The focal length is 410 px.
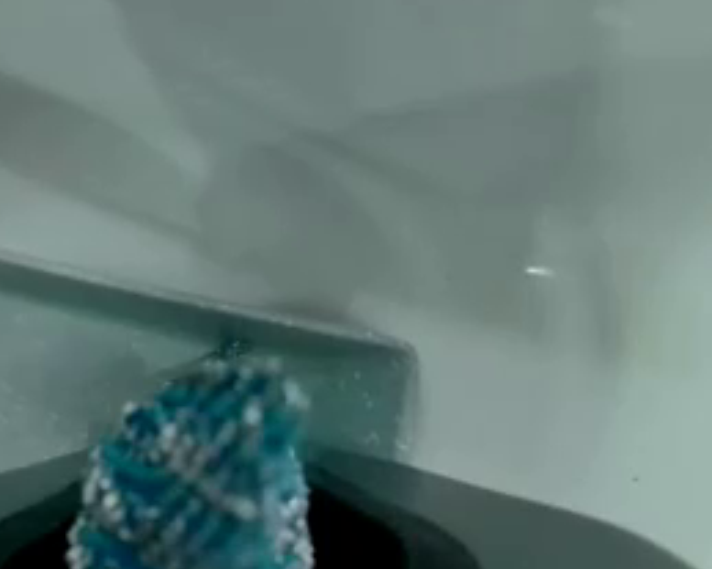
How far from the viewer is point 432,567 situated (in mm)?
69

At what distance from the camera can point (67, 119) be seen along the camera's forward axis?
11.8 cm

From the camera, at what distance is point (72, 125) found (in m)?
0.119

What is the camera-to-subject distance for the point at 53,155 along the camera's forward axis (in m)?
0.118

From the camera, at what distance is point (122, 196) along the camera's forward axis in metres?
0.127

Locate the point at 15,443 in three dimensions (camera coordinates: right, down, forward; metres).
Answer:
(-0.106, 0.057, 0.102)

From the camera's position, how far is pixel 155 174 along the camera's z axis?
13.0cm

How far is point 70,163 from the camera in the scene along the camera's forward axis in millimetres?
120

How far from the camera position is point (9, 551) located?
0.158ft

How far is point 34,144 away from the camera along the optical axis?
0.379ft
